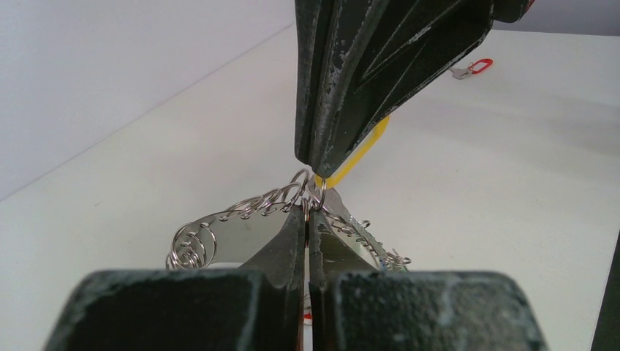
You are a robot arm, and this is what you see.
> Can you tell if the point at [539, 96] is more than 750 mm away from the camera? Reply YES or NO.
NO
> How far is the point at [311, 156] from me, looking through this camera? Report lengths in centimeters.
11.1 cm
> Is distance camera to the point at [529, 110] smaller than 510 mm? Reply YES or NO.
YES
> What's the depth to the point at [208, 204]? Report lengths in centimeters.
39.0 cm
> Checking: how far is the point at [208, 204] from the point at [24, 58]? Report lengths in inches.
14.1 in
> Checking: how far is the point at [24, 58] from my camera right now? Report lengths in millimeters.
452 mm
